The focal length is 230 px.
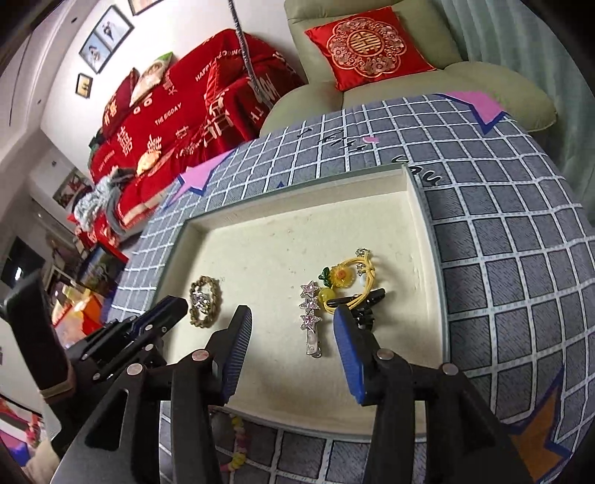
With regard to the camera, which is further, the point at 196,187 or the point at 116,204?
the point at 116,204

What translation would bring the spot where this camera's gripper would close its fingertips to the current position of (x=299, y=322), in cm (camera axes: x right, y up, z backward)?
(0.6, -1.9, -5.2)

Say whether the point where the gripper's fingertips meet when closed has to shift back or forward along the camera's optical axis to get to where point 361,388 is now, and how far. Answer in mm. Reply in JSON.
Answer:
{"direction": "back", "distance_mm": 63}

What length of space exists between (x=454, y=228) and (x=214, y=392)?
207 mm

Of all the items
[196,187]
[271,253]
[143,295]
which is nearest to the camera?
[271,253]

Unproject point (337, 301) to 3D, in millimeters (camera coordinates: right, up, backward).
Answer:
(34, -34, -165)

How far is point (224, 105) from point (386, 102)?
0.633 m

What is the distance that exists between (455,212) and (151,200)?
1.503m

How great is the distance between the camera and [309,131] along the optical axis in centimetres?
35.4

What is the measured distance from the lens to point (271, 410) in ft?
0.494

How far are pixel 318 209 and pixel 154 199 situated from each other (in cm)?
133.4

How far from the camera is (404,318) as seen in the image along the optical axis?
14.7cm

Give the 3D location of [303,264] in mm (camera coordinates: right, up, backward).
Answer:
(11, -9, -211)

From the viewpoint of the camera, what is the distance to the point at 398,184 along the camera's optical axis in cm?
19.8

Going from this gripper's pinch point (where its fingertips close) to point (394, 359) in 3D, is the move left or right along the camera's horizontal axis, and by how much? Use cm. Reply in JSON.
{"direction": "right", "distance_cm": 3.8}

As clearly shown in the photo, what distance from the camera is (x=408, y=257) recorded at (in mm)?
170

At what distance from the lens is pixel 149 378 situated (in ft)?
0.216

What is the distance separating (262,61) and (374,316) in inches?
56.27

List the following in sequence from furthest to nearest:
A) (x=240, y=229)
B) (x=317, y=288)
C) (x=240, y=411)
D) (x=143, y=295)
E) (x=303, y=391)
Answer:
(x=143, y=295) → (x=240, y=229) → (x=317, y=288) → (x=303, y=391) → (x=240, y=411)

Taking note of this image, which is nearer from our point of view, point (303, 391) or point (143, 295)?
point (303, 391)

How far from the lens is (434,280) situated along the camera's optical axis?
126 millimetres

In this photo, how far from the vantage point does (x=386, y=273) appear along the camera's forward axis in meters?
0.172

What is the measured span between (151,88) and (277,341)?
6.186ft

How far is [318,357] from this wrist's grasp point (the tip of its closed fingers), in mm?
54

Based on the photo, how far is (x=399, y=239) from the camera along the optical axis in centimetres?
18.2

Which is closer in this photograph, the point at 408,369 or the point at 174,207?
the point at 408,369

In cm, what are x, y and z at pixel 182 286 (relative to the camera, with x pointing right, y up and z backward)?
(-14.3, -4.1, -27.6)
